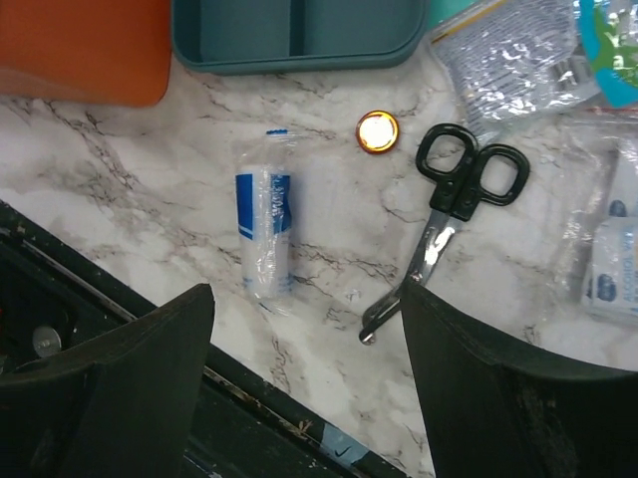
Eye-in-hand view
left or right to line up w/ the dark teal compartment tray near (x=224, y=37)? Reply in plain English. Left.
left or right to line up w/ the scissors? Reply in plain English. Right.
In the direction the gripper is pointing, how far off is the dark teal compartment tray? A rough figure will do. Reply in plain English. Estimated 8 inches.
2 inches forward along the gripper axis — would that still leave it short of the scissors? Write 1 for yes and 0 for no. 1
